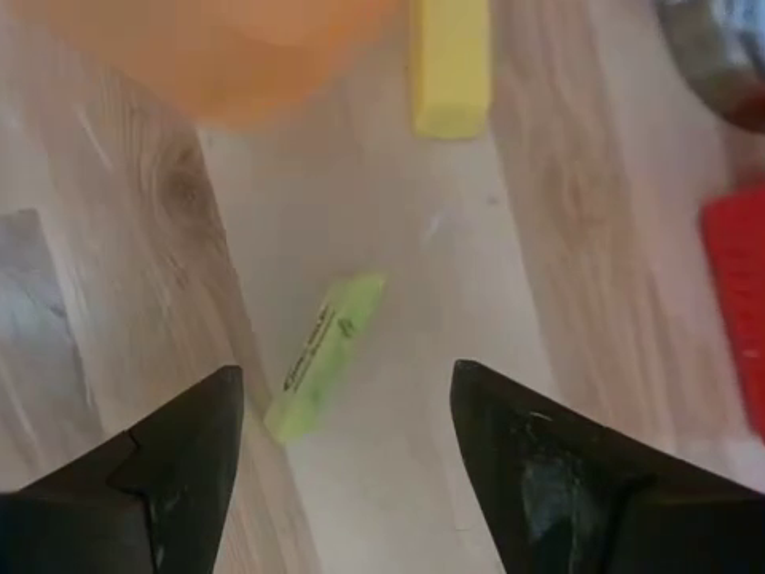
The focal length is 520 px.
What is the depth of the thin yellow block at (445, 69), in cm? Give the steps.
Actual span ≈ 2.2 cm
Endpoints: (411, 69), (490, 69)
Apparent span = 490 - 411 = 79 px
Depth = focal length × actual span / apparent span = 520 × 2.2 / 79 = 14.5 cm
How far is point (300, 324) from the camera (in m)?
0.145
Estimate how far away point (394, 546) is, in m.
0.154
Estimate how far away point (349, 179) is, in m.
0.149
